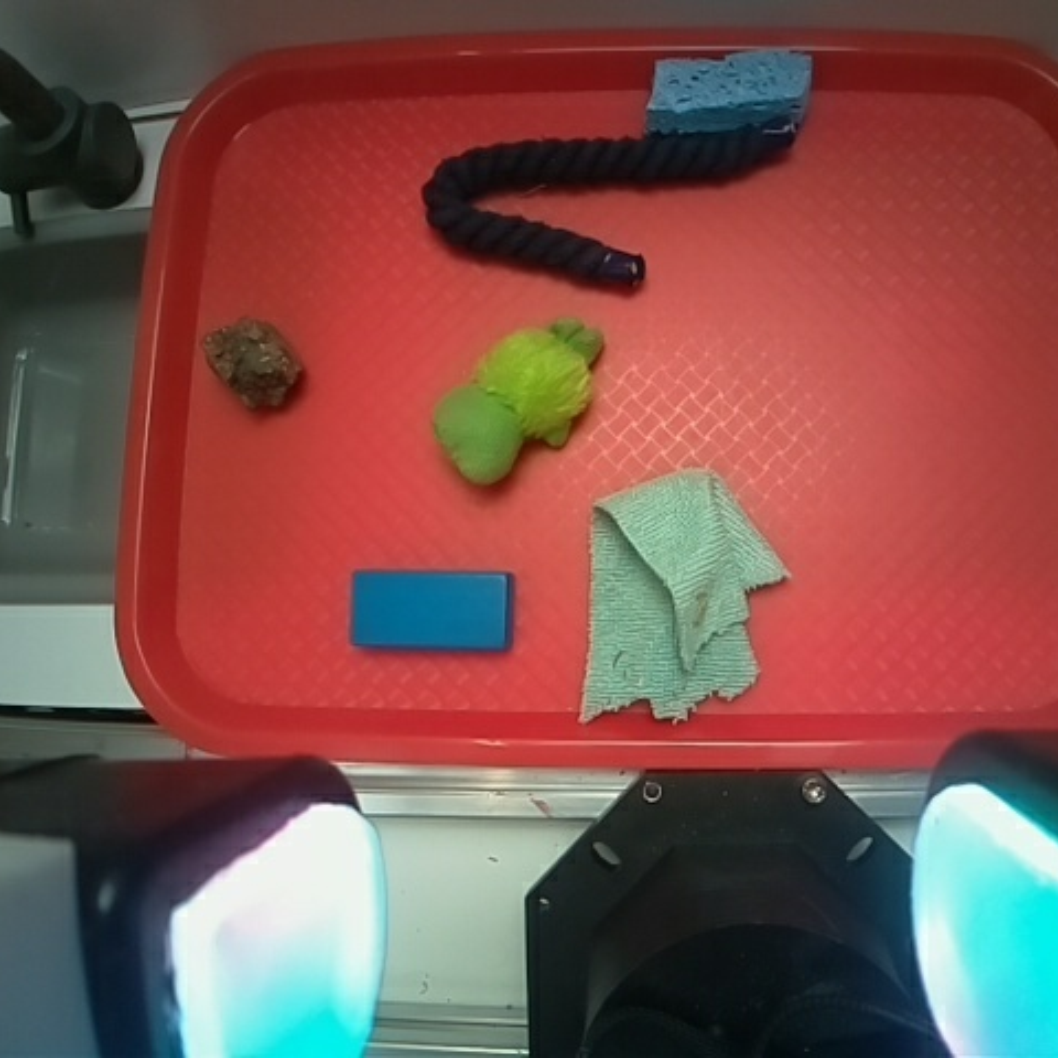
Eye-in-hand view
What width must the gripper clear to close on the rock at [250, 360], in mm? 37 mm
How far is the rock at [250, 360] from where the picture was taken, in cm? 28.4 cm
